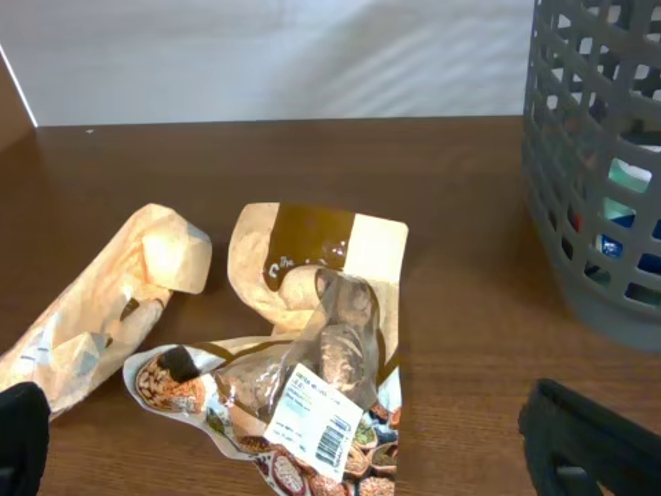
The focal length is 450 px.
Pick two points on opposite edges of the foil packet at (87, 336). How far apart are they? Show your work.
Actual size ≈ 6.2 cm
Edge pixels: (53, 300), (117, 369)
Apparent size = √((117 - 53)² + (369 - 300)²) = 94 px
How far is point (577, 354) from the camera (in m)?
0.278
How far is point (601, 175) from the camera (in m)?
0.239
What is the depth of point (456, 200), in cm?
42.6
